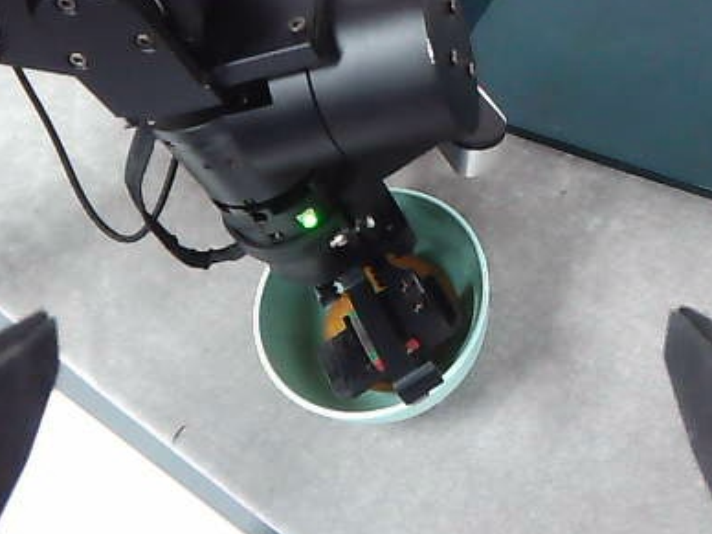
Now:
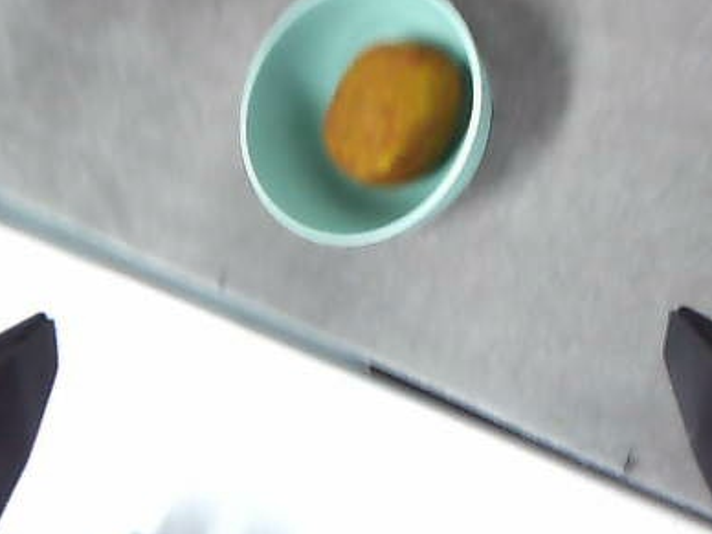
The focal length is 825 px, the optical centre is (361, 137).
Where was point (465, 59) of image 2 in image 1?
[471, 287]
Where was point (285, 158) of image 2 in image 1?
[285, 328]
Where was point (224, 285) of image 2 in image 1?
[177, 441]
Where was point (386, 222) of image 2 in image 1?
[360, 410]
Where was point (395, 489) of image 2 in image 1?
out of view
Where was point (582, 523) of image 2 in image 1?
out of view
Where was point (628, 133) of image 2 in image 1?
[595, 392]
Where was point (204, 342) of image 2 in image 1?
[140, 490]
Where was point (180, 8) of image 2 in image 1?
hidden
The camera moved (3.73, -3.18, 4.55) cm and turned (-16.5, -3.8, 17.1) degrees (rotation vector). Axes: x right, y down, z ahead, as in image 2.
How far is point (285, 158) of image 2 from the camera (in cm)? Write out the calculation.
Same point in image 1: (285, 328)
Lens distortion: small
With the camera's turn undone = (285, 328) rotated by (16.5, 3.8, -17.1) degrees = (364, 96)
Shift in x = 364 - 285 = 79 px
Pixels from centre = 364 - 361 = 3 px
Depth = (focal length · move right - pixels from centre · move ahead) / shift = (825 · 3.73 - 3 · 4.55) / 79 = (3077.25 - 13.65) / 79 = 3063.6 / 79 = 38.8 cm
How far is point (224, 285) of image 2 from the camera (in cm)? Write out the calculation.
Same point in image 1: (177, 441)
Lens distortion: small
With the camera's turn undone = (177, 441) rotated by (16.5, 3.8, -17.1) degrees = (300, 221)
Shift in x = 300 - 224 = 76 px
Pixels from centre = 300 - 361 = -61 px
Depth = (focal length · move right - pixels from centre · move ahead) / shift = (825 · 3.73 - (-61) · 4.55) / 76 = (3077.25 - (-277.55)) / 76 = 3354.8 / 76 = 44.1 cm
